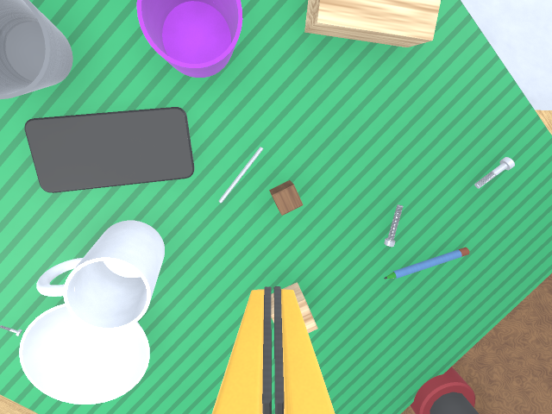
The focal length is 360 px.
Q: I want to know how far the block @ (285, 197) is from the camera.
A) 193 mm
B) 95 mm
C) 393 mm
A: C
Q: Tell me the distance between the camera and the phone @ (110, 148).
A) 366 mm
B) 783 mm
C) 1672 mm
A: A
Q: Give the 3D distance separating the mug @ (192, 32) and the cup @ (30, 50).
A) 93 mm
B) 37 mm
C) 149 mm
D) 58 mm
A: C
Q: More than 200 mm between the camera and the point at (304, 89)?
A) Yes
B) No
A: A
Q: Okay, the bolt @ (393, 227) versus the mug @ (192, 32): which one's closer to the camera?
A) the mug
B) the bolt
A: A
